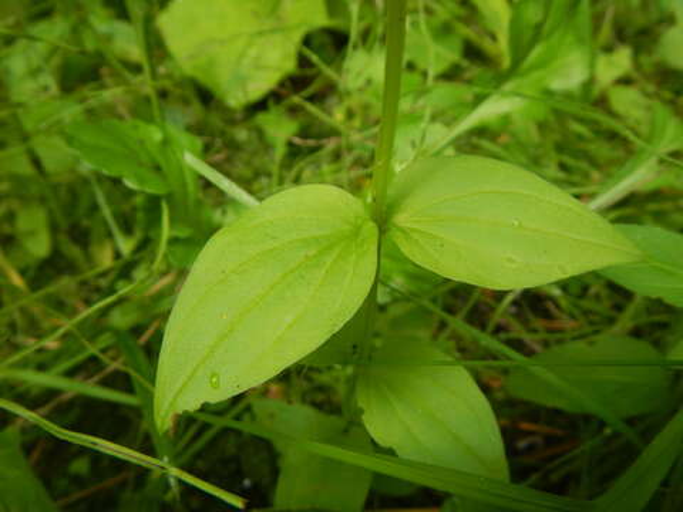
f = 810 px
Length of the broad green leaf at pixel (497, 225) (longest side)?

Approx. 4.5 cm

How much is the width of the broad green leaf at pixel (497, 225)?

Approx. 2.2 cm

